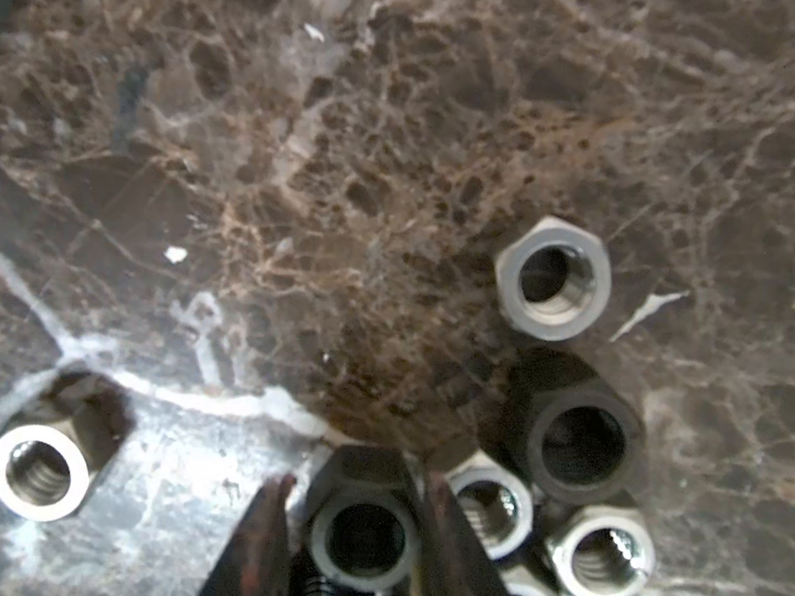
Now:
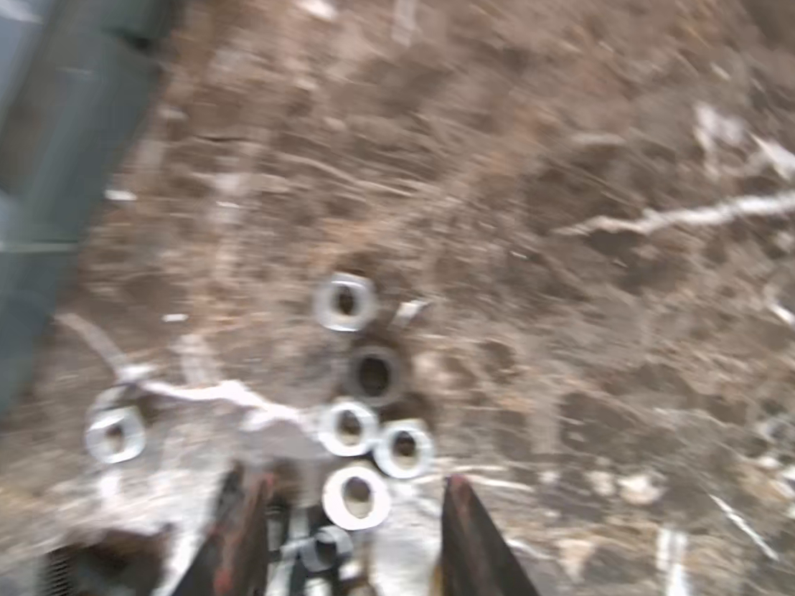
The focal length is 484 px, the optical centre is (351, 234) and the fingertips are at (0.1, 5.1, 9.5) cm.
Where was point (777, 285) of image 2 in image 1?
out of view
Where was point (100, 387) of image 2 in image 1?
[18, 366]
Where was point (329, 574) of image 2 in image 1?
out of view
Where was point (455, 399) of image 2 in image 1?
[693, 472]
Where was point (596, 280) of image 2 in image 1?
out of view
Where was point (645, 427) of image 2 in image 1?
out of view
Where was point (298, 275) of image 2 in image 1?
[438, 206]
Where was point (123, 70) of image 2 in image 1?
out of view
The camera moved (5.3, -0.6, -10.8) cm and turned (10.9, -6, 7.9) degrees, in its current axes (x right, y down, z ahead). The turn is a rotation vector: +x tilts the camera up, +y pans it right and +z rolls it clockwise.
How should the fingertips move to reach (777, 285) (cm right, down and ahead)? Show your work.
In image 1: out of view, so can't triangulate
Estimated depth ≈ 18.5 cm
Right of the camera ≈ 16.3 cm
Down from the camera ≈ 1.8 cm
From the fingertips = (right, down, depth) - fingertips = (16.3, 1.8, 18.5) - (0.1, 5.1, 9.5) = (16.2, -3.3, 9.0) cm
Between the fingers? no
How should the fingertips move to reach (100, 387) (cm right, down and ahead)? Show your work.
In image 1: (18, 366)
Lens distortion: small
With the camera's turn undone = (18, 366) rotated by (-10.9, 6, -7.9) degrees = (92, 503)
Parallax in y = 503 - 387 = 116 px
Pixels from centre = 503 - 234 = 269 px
Depth = (focal length × move down - pixels from centre × move ahead) / parallax = (484 × (-0.6) - 269 × (-10.8)) / 116 = (-290.4 - (-2905.2)) / 116 = 2614.8 / 116 = 22.5 cm
Right of the camera ≈ -11.6 cm
Down from the camera ≈ 6.7 cm
From the fingertips = (right, down, depth) - fingertips = (-11.6, 6.7, 22.5) - (0.1, 5.1, 9.5) = (-11.7, 1.6, 13.0) cm
Between the fingers? no
